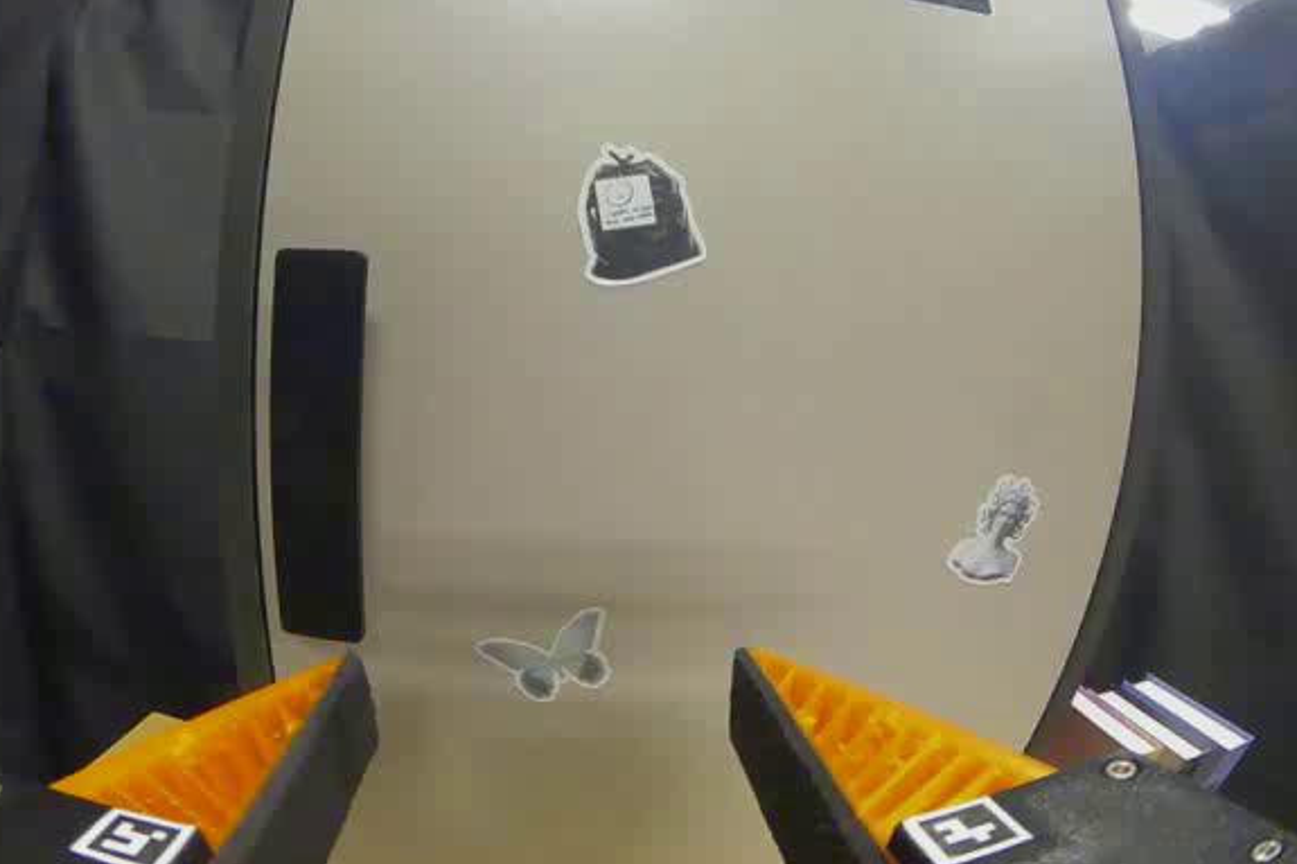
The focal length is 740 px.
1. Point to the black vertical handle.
<319, 443>
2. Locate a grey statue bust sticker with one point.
<995, 529>
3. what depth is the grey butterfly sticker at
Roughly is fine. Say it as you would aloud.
ten inches
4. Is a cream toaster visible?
no
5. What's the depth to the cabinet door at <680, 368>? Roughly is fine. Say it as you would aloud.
ten inches
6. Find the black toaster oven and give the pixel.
not in frame
